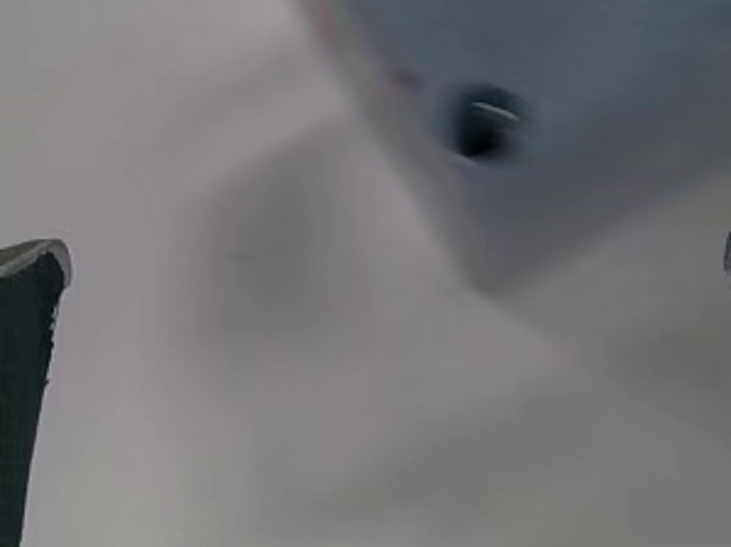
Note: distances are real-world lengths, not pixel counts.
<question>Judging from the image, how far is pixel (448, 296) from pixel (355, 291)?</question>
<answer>15 mm or so.</answer>
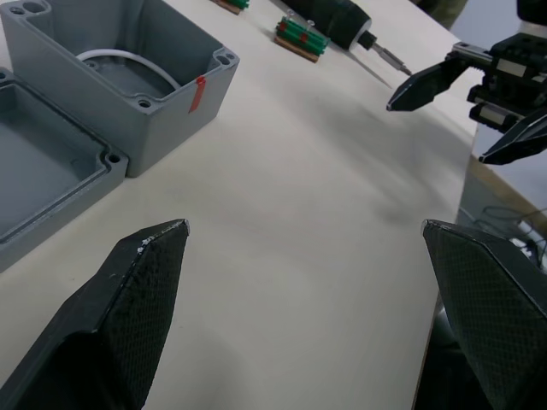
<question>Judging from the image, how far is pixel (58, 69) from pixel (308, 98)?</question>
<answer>181 mm or so.</answer>
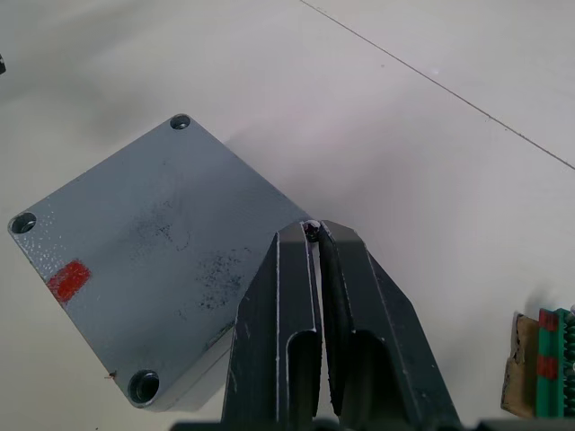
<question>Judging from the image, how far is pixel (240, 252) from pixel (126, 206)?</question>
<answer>43 mm or so.</answer>
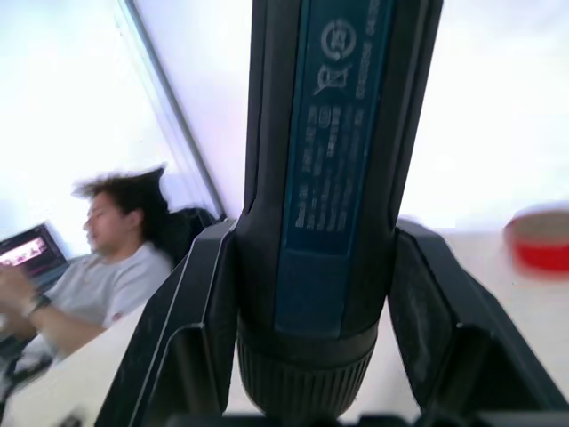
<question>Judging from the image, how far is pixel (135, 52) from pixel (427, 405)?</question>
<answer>1255 mm or so.</answer>
